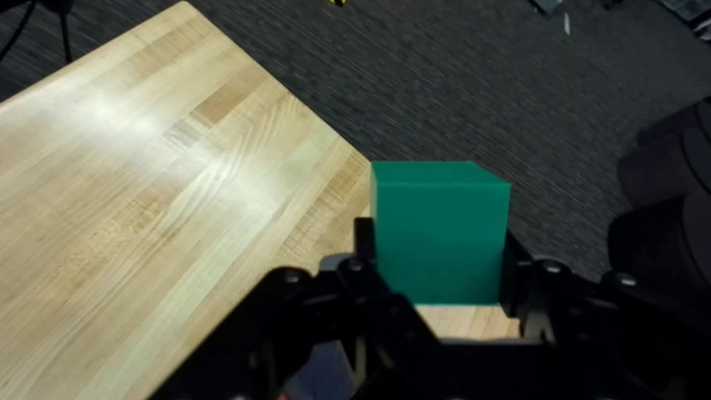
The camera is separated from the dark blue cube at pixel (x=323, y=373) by 0.3 m.
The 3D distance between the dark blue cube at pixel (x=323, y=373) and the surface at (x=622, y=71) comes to 3.6 m.
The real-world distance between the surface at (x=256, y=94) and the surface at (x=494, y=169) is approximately 1.7 m.
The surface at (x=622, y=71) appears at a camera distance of 3.1 m.
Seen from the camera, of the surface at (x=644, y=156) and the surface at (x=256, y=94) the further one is the surface at (x=644, y=156).
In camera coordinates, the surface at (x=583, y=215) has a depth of 2.2 m.
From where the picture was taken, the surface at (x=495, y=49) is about 2.4 m away.
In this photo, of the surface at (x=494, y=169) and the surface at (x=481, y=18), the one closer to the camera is the surface at (x=494, y=169).
